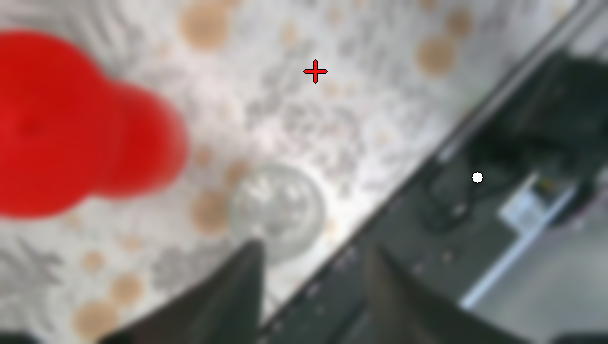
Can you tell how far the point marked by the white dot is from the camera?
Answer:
43.5 cm
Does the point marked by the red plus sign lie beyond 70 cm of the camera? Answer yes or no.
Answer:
no
